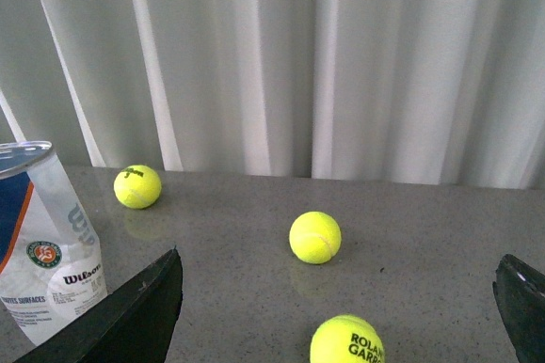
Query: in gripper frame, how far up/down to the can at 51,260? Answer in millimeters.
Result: down by 135mm
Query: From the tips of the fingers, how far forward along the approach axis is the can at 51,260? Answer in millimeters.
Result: 146mm
